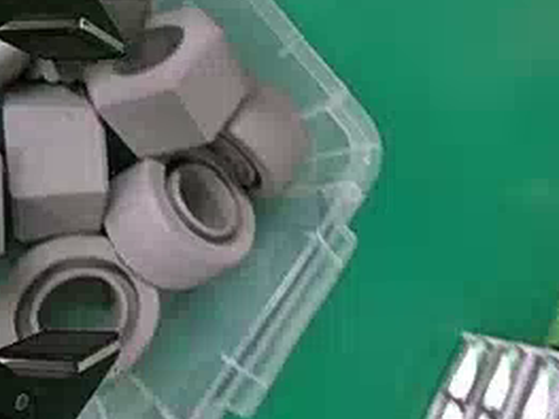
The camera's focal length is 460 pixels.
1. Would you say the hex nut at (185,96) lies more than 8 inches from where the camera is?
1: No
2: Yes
2
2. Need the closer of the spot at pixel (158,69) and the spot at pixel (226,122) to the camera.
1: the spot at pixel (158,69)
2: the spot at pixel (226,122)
1
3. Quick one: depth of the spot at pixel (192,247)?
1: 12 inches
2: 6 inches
1
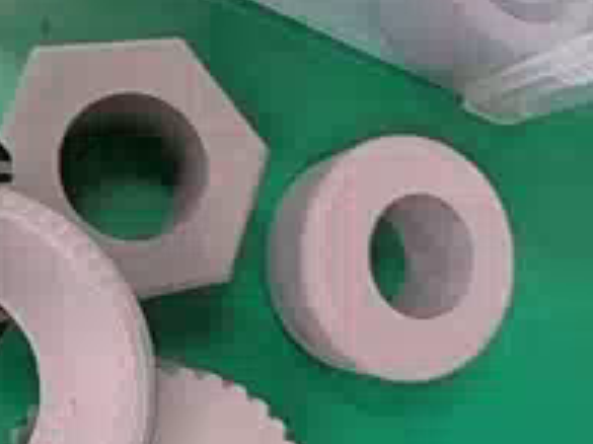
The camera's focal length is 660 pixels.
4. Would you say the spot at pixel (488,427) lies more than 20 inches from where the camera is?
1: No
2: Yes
1
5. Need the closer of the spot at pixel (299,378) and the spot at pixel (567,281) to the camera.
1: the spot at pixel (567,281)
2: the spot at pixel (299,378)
2
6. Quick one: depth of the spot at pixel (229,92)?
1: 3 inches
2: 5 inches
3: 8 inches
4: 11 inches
4
